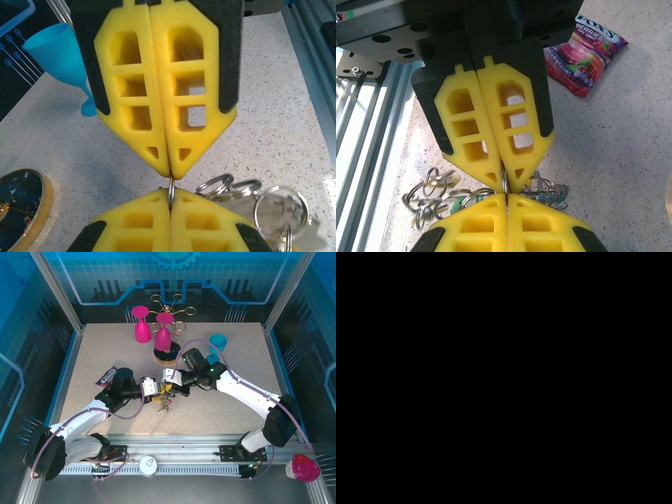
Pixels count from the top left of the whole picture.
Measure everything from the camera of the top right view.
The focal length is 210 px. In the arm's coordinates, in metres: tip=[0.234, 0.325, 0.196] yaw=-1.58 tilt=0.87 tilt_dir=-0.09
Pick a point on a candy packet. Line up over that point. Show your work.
Candy packet: at (582, 52)
Going straight down, the gripper lands at: (492, 211)
Offset right in the picture ≈ 0.143 m
Offset up in the picture ≈ 0.242 m
Picture right, in the arm's axes = (cos(yaw), sin(yaw)) = (cos(-1.58), sin(-1.58)) = (-0.009, -1.000)
Picture up, in the arm's axes = (-sin(yaw), cos(yaw)) = (1.000, -0.009)
Move = offset right × picture right + offset up × picture up = 0.143 × (-0.009, -1.000) + 0.242 × (1.000, -0.009) = (0.241, -0.145) m
New position = tip + move = (0.234, 0.325) + (0.241, -0.145) = (0.475, 0.180) m
Distance to move = √(0.241² + (-0.145)²) = 0.281 m
Lined up already (within 0.02 m)? 0.281 ≥ 0.02, so no
